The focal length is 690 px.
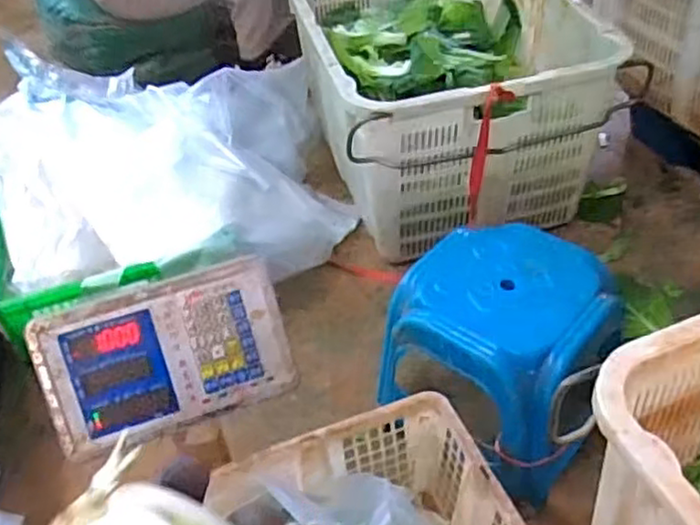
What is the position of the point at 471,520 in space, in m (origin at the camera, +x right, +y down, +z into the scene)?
(0.126, 0.267, 0.707)

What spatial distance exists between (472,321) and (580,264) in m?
0.170

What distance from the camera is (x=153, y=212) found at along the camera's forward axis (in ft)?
3.967

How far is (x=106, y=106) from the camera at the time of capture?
141.6 centimetres

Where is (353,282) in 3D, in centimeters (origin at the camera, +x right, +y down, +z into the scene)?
(0.6, 3.6, 123.5)

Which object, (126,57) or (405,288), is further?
(126,57)

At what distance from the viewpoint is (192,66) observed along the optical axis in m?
1.672

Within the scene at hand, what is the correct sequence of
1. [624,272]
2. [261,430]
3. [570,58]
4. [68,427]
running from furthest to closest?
[570,58]
[624,272]
[261,430]
[68,427]

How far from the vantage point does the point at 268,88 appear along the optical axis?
4.464 ft

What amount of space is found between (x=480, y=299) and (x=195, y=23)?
109.0 centimetres

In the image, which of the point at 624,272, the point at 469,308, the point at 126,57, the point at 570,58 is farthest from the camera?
the point at 126,57

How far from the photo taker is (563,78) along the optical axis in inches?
41.08

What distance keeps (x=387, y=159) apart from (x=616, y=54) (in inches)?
15.05

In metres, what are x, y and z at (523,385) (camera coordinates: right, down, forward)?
(0.202, 0.144, 0.801)

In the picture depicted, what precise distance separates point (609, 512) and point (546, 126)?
2.105 feet

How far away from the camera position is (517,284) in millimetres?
878

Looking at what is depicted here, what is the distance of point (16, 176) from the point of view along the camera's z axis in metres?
1.223

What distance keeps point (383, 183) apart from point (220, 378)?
0.541m

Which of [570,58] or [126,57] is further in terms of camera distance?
[126,57]

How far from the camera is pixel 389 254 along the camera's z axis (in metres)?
1.245

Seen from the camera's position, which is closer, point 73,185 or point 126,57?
point 73,185

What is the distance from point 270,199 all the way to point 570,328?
0.670 meters

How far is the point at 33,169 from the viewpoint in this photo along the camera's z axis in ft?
3.944
